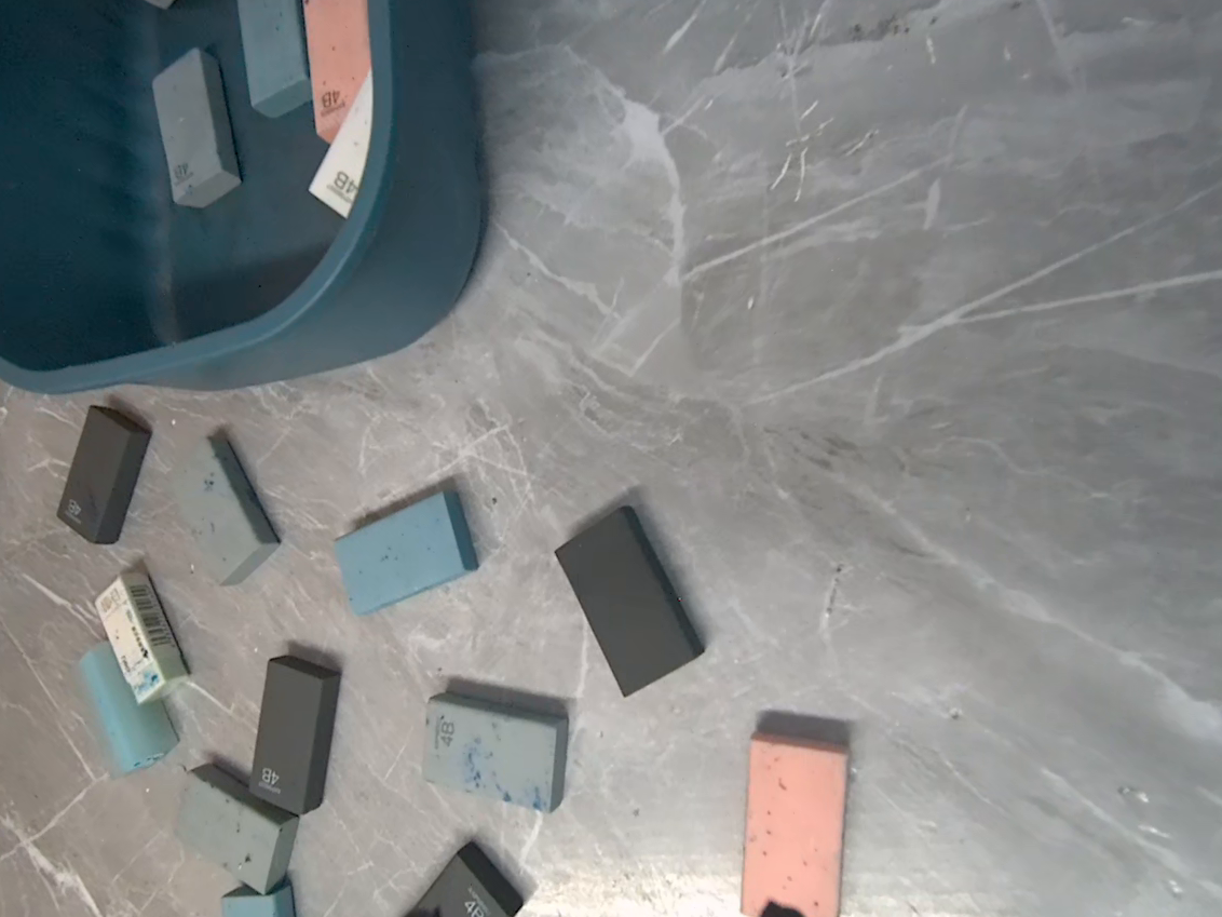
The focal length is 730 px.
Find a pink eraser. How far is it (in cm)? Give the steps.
Position in the image: (795, 770)
Opposite edges: (746, 833), (842, 838)
Apparent size = √((842 - 746)² + (838 - 833)²) = 96 px
Physical size ≈ 2.4 cm
Distance from the camera = focal length · physical size / apparent size = 730 · 2.4 / 96 = 18.2 cm
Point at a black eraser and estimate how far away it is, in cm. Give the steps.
Position in the image: (111, 436)
Opposite edges: (83, 537), (122, 413)
Apparent size = √((122 - 83)² + (537 - 413)²) = 130 px
Physical size ≈ 4.7 cm
Distance from the camera = focal length · physical size / apparent size = 730 · 4.7 / 130 = 26.4 cm
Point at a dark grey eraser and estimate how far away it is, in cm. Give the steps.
Position in the image: (298, 706)
Opposite edges: (283, 808), (306, 660)
Apparent size = √((306 - 283)² + (808 - 660)²) = 150 px
Physical size ≈ 4.8 cm
Distance from the camera = focal length · physical size / apparent size = 730 · 4.8 / 150 = 23.4 cm
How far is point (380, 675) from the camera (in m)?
0.244
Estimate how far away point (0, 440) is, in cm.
31.2
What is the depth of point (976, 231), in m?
0.182
